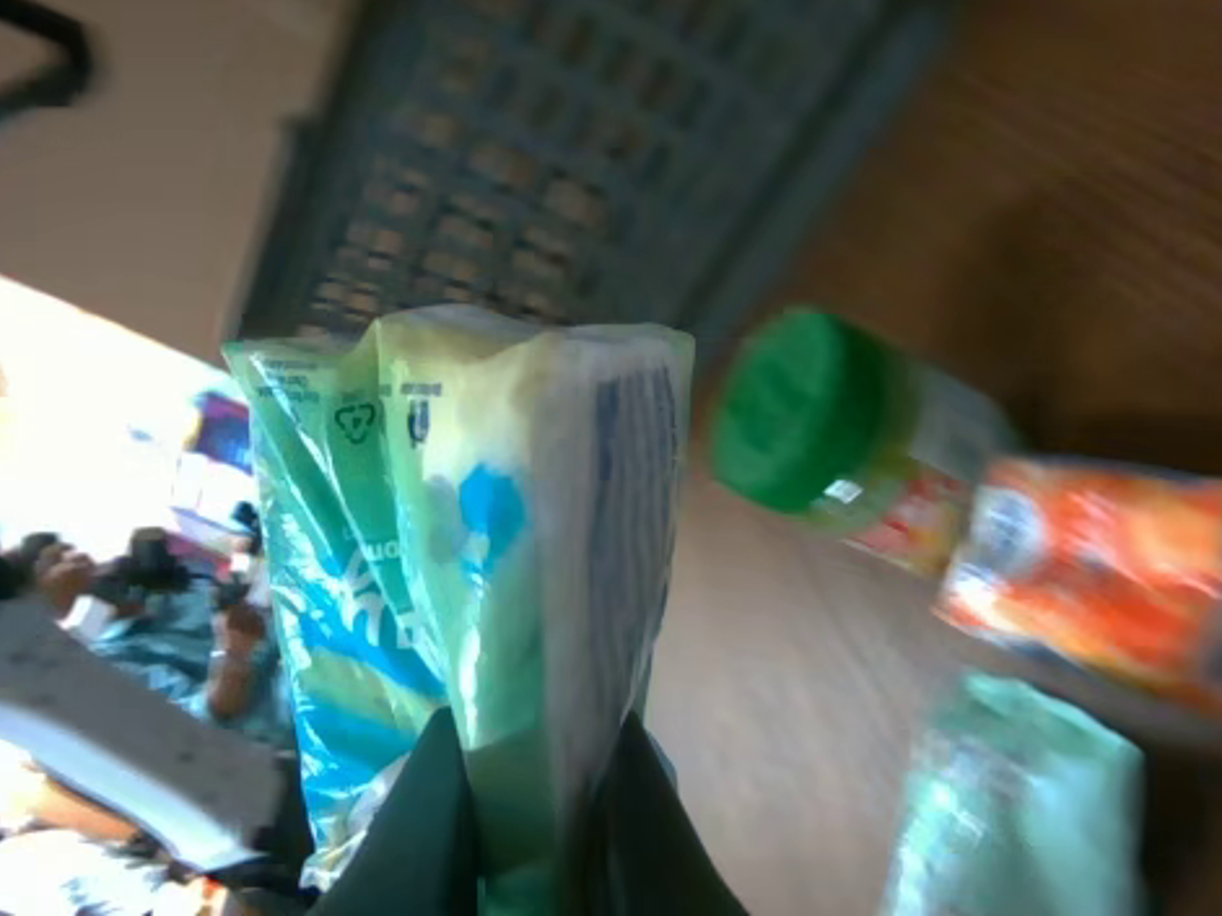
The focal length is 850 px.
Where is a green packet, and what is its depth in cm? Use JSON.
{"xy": [1020, 803], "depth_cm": 18.6}
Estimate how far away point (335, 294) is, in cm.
48.3
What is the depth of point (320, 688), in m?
0.11
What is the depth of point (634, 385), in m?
0.07
